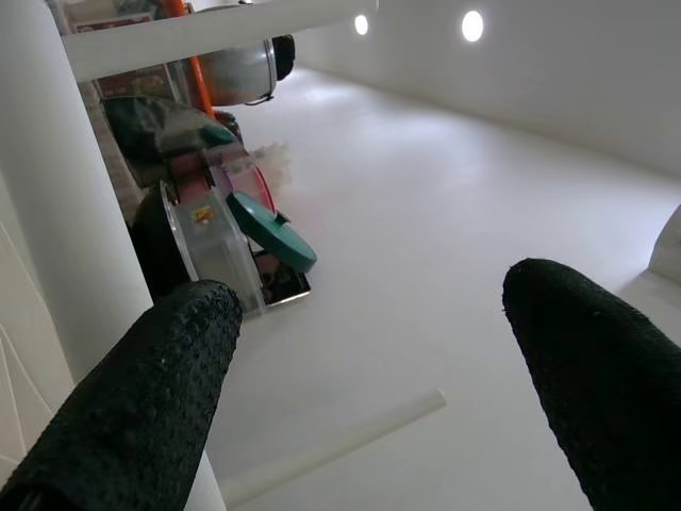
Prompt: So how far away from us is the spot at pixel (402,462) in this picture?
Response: about 0.806 m

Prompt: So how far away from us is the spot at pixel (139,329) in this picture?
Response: about 0.073 m

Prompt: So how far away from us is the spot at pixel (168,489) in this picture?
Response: about 0.065 m

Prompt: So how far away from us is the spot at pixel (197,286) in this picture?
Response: about 0.090 m

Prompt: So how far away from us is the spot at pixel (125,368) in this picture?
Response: about 0.064 m

